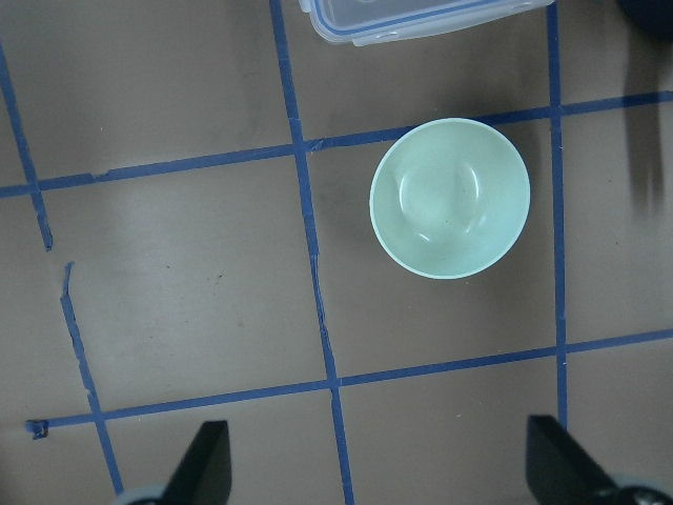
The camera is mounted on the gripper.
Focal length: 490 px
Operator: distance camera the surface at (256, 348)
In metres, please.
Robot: approx. 0.491 m
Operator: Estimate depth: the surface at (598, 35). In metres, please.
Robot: approx. 0.430 m
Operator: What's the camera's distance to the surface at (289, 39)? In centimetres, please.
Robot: approx. 42.3 cm
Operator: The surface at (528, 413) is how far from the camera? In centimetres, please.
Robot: approx. 52.0 cm
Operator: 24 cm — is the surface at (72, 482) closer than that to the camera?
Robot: nope
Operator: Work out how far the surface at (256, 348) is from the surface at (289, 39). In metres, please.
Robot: approx. 0.292 m
